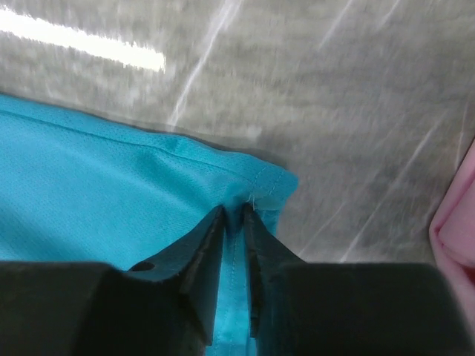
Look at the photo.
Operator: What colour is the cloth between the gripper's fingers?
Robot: Turquoise blue
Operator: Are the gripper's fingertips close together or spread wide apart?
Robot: Close together
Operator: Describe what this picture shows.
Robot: A dark two-fingered gripper is at the edge of a turquoise cloth on a grey surface, with part of something pink at the right.
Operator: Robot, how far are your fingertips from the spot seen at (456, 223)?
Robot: Looks like 10.9 centimetres.
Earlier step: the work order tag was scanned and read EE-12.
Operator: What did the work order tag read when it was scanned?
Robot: EE-12
